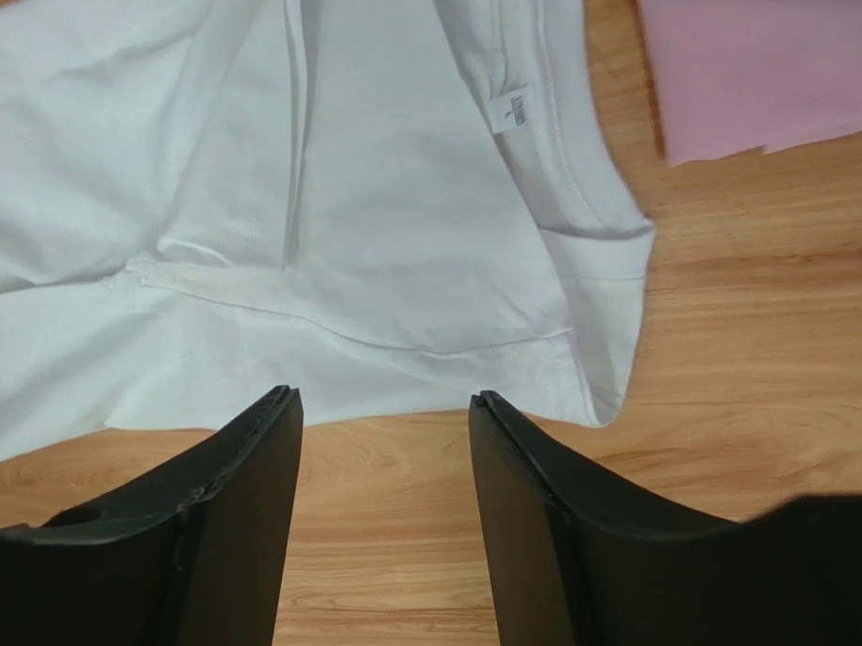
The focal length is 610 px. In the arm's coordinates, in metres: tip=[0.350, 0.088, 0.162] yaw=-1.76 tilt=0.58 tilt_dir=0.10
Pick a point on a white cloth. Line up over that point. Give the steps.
White cloth: pixel (162, 202)
Where the gripper would land: (441, 268)
Gap right in the image ≈ -0.137 m
Gap up in the image ≈ 0.029 m
Image right, in the arm's axes = (cos(yaw), sin(yaw)) = (cos(-1.76), sin(-1.76)) = (-0.188, -0.982)
Image up, in the arm's axes = (-sin(yaw), cos(yaw)) = (0.982, -0.188)
Move = gap right · image right + gap up · image up = -0.137 · (-0.188, -0.982) + 0.029 · (0.982, -0.188) = (0.054, 0.129) m
Target = tip + move = (0.350, 0.088) + (0.054, 0.129) = (0.404, 0.217) m
Length of the move = √(0.054² + 0.129²) = 0.140 m
Lined up before moving (within 0.02 m)? 0.140 ≥ 0.02, so no
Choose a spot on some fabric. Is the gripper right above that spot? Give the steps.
Fabric: pixel (787, 68)
Where the gripper would land: (441, 268)
Gap right in the image ≈ 0.120 m
Gap up in the image ≈ 0.080 m
Image right, in the arm's axes = (cos(yaw), sin(yaw)) = (cos(-1.76), sin(-1.76)) = (-0.188, -0.982)
Image up, in the arm's axes = (-sin(yaw), cos(yaw)) = (0.982, -0.188)
Move = gap right · image right + gap up · image up = 0.120 · (-0.188, -0.982) + 0.080 · (0.982, -0.188) = (0.056, -0.133) m
Target = tip + move = (0.350, 0.088) + (0.056, -0.133) = (0.406, -0.045) m
Length of the move = √(0.056² + (-0.133)²) = 0.144 m
Lined up (within 0.02 m)? 0.144 ≥ 0.02, so no
